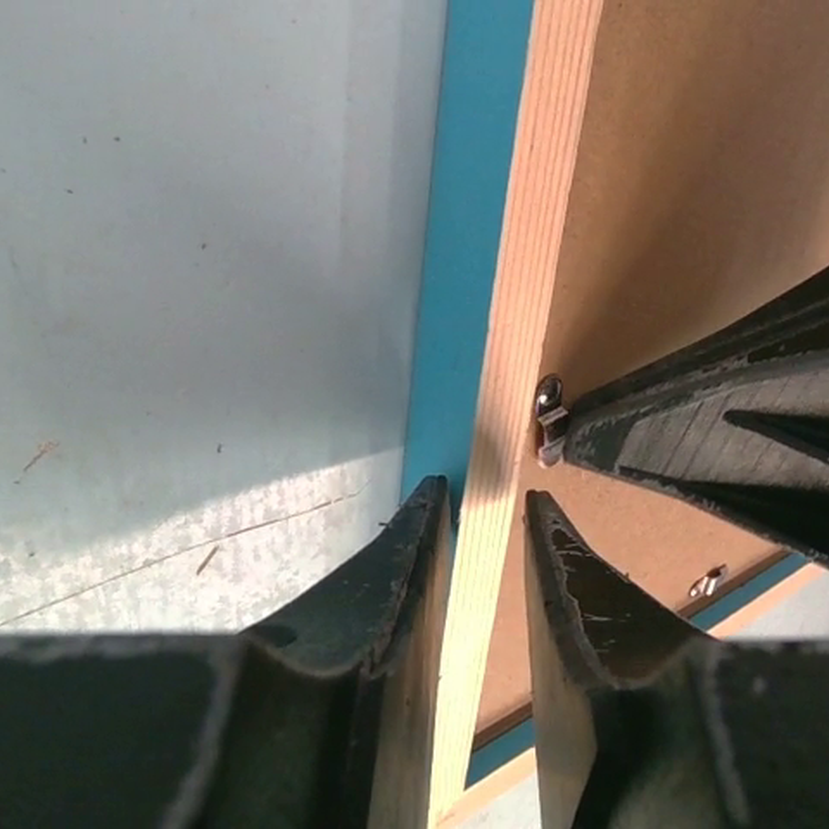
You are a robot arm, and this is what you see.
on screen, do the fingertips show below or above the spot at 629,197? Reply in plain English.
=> In the photo, the fingertips are below the spot at 629,197.
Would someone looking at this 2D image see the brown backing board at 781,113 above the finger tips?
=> Yes.
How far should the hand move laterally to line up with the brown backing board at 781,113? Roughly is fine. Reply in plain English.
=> Probably 3 inches to the right.
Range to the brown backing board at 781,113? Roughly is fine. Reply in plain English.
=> Estimated at 7 inches.
